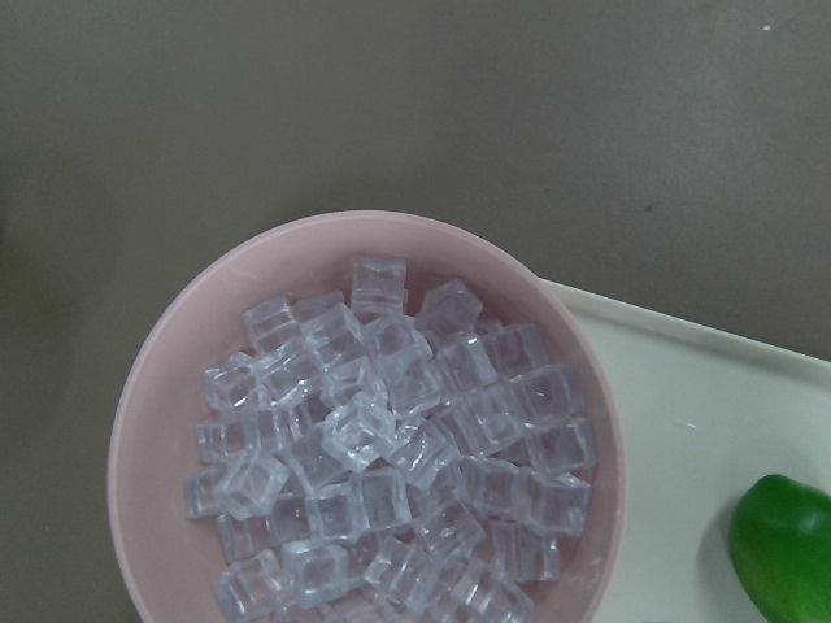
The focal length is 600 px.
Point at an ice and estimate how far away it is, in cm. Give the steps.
Position in the image: (255, 476)
Opposite edges: (227, 470), (274, 499)
Size in pixels = √((274 − 227)² + (499 − 470)²) = 55 px
Real size ≈ 2.6 cm
Distance from the camera = focal length × real size ÷ size in pixels = 600 × 2.6 ÷ 55 = 28.4 cm
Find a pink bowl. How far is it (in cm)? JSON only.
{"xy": [172, 563], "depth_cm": 25.3}
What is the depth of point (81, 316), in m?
0.367
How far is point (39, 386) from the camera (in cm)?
36.3
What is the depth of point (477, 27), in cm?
35.9
